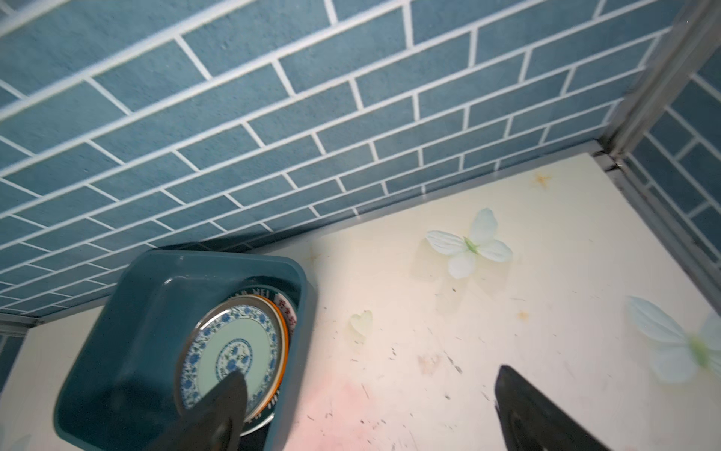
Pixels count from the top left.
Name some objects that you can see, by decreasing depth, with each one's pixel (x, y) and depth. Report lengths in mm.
teal plastic bin: [117, 394], 401 mm
blue floral plate: [247, 334], 356 mm

